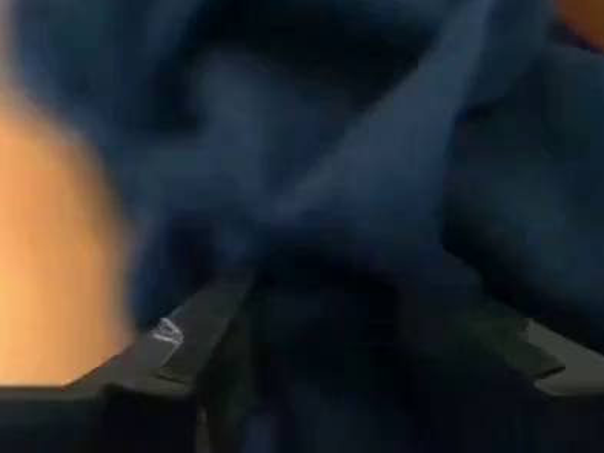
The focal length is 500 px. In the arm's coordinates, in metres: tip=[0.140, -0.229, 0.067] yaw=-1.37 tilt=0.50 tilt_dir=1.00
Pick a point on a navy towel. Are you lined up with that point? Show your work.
Navy towel: pixel (292, 134)
Spot straight below the gripper: (341, 285)
Error right in the image ~ -0.008 m
Error up in the image ~ 0.032 m
Image right, in the arm's axes = (cos(yaw), sin(yaw)) = (cos(-1.37), sin(-1.37)) = (0.199, -0.980)
Image up, in the arm's axes = (-sin(yaw), cos(yaw)) = (0.980, 0.199)
Move = error right * image right + error up * image up = -0.008 * (0.199, -0.980) + 0.032 * (0.980, 0.199) = (0.030, 0.014) m
Goal = tip + move = (0.140, -0.229) + (0.030, 0.014) = (0.170, -0.215) m
Length of the move = sqrt(0.030**2 + 0.014**2) = 0.033 m
Lined up (within 0.02 m)? 0.033 >= 0.02, so no
